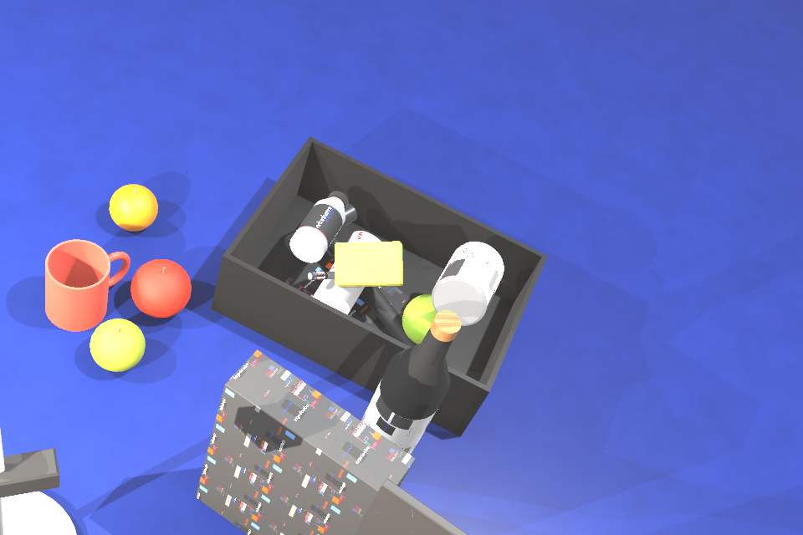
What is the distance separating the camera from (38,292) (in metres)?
1.369

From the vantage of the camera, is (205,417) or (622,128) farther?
(622,128)

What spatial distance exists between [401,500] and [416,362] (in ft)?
1.129

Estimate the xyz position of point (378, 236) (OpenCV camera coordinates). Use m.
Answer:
(-0.035, -0.047, 1.578)

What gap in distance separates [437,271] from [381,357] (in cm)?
25.5

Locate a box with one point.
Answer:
(292,457)

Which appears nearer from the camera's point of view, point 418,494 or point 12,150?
point 418,494

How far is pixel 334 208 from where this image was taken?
1436 mm

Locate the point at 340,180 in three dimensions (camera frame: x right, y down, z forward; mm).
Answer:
(-90, -126, 1530)

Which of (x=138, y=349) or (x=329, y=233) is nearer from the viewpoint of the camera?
(x=138, y=349)

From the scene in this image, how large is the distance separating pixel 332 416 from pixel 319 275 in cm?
35.1

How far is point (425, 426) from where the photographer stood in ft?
4.136

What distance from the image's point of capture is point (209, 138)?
1.611m

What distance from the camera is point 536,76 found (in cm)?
191.4

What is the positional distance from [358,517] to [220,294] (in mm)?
431

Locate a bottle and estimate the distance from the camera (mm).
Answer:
[319,227], 1397 mm

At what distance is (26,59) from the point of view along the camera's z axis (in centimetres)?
160.8

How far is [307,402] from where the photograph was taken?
1.066m

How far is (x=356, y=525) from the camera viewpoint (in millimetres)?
1093
